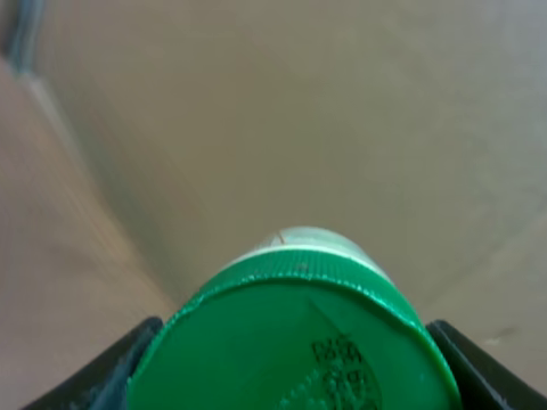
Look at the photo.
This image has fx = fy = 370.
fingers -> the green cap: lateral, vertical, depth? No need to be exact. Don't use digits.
left by one millimetre, up by twenty millimetres, back by twenty millimetres
